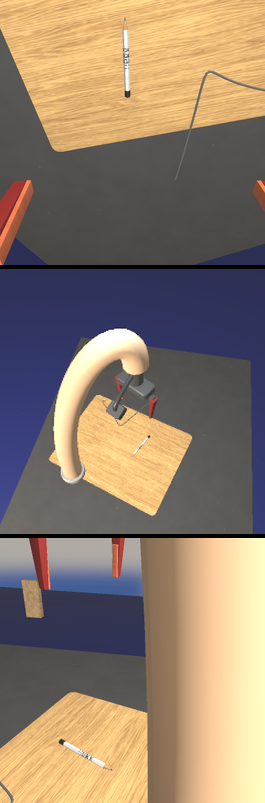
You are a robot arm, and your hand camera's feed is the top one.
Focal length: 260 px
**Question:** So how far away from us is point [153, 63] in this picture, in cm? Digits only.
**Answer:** 39.4

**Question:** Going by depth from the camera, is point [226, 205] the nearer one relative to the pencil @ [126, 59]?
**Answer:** No

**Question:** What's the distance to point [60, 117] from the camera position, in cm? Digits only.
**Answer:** 43.7

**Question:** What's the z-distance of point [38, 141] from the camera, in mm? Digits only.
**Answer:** 461

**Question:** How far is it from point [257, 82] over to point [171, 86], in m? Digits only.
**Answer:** 0.137

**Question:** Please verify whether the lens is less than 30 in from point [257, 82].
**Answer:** Yes

